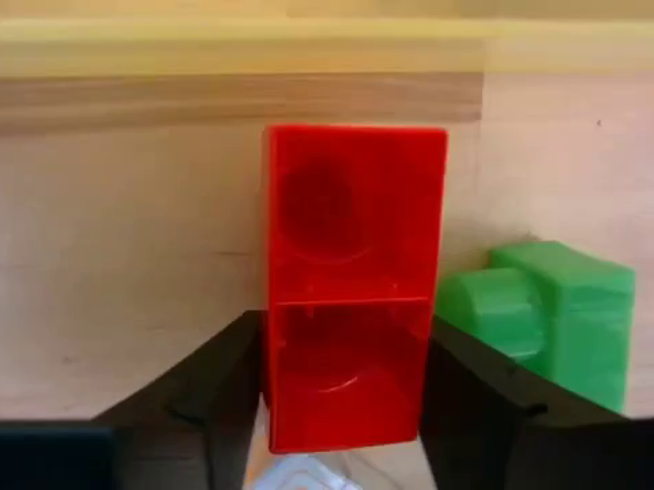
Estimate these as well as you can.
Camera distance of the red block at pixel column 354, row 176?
~7.9 centimetres
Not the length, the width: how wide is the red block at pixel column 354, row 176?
~3.1 centimetres
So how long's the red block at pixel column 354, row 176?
~6.2 centimetres
